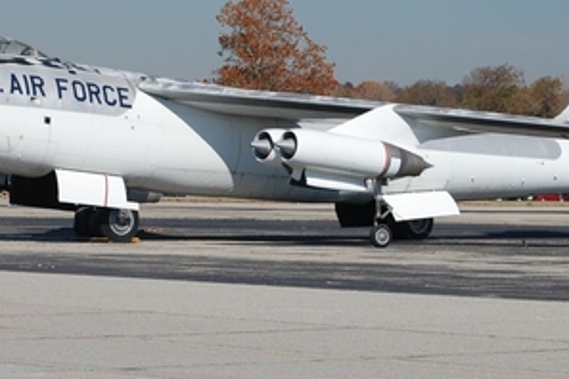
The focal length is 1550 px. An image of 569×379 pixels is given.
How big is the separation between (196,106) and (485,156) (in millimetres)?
7254

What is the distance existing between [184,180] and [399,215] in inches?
185

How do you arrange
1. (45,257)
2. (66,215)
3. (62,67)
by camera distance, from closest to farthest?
1. (45,257)
2. (62,67)
3. (66,215)

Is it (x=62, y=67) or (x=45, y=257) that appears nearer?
(x=45, y=257)

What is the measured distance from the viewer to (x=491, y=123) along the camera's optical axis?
1329 inches

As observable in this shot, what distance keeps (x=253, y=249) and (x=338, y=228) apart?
1312 cm

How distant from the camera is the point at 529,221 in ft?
173

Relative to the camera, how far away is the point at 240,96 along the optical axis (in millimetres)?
32406

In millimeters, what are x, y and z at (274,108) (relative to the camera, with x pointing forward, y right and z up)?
(33205, -205, 1751)

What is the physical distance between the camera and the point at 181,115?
32788 mm

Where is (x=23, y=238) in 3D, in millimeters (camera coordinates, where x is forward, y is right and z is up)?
(33925, -5687, -1065)

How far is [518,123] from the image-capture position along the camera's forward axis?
33.3m

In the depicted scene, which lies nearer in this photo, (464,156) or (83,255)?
(83,255)

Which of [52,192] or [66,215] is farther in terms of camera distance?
[66,215]

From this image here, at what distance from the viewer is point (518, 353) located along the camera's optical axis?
1328 cm

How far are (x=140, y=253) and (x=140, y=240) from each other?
18.5 feet

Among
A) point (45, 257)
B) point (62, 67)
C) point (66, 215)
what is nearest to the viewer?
point (45, 257)

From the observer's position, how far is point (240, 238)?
1399 inches

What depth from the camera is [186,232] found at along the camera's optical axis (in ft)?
127

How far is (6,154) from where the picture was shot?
30.2 meters

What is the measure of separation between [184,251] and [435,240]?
891 centimetres

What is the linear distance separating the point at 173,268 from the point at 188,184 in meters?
9.41

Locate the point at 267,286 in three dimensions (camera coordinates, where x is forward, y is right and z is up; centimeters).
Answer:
(2065, -23, -129)
